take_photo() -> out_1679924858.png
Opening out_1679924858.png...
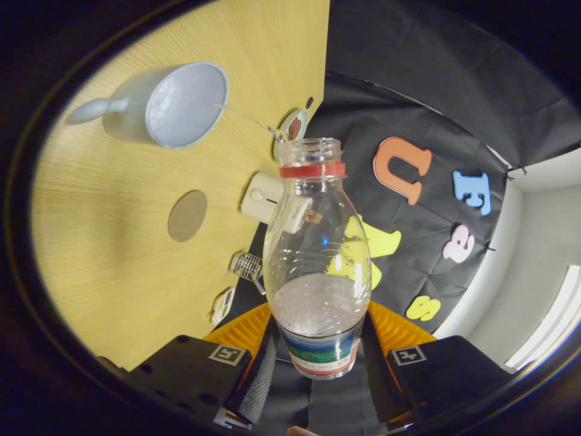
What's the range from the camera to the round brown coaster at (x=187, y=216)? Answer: Around 0.383 m.
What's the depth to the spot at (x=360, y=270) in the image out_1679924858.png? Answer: Around 0.091 m.
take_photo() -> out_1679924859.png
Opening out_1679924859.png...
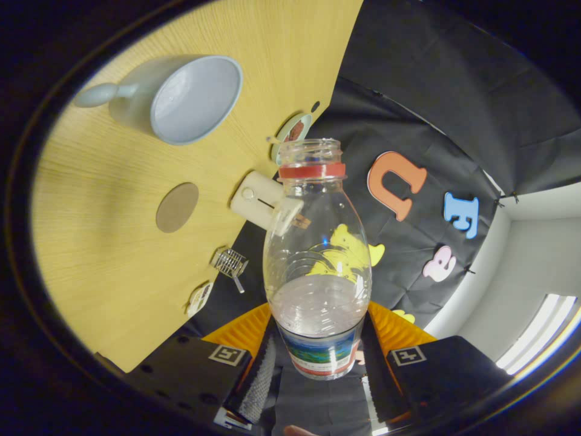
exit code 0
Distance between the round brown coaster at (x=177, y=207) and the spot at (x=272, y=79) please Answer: Around 0.375 m.
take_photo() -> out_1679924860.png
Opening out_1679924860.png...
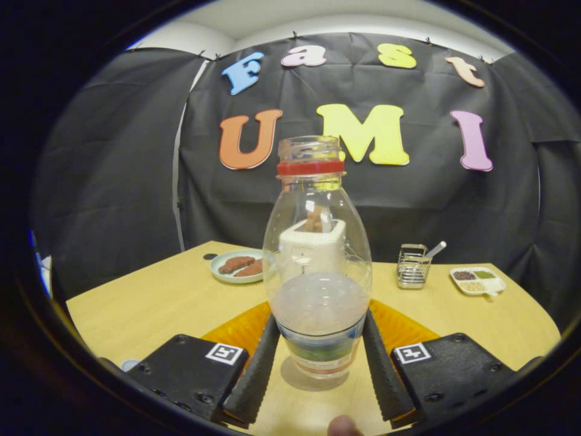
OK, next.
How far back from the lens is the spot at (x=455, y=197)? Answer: Around 0.513 m.
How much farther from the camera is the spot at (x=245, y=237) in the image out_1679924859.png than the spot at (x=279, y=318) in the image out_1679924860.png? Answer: 0.746 m.
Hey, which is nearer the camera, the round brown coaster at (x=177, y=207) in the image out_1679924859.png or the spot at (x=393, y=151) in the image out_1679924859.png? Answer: The round brown coaster at (x=177, y=207) in the image out_1679924859.png.
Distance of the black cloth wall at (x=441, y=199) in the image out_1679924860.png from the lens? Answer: Around 0.535 m.
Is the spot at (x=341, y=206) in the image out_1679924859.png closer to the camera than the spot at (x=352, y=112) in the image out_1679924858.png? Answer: Yes.
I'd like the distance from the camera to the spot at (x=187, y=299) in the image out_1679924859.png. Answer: Around 0.635 m.
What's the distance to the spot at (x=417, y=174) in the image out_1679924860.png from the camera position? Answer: Around 0.564 m.
